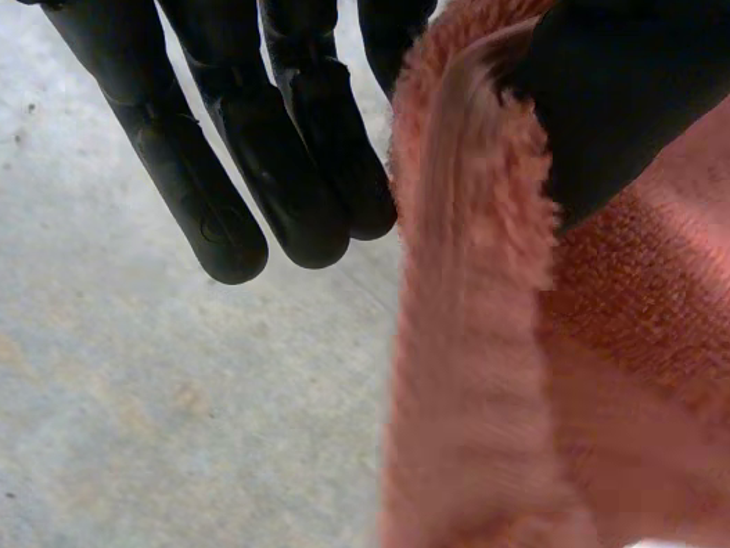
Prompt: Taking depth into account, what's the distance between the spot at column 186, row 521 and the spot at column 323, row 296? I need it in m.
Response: Around 0.298 m

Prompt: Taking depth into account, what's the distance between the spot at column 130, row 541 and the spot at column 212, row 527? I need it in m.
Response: Around 0.087 m

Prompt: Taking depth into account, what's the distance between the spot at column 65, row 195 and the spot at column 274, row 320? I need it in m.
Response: Around 0.288 m

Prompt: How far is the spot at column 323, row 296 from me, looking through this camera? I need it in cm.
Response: Around 68.1 cm

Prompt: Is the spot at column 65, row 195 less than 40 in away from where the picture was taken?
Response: Yes

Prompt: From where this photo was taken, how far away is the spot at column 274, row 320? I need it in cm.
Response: Around 66.6 cm

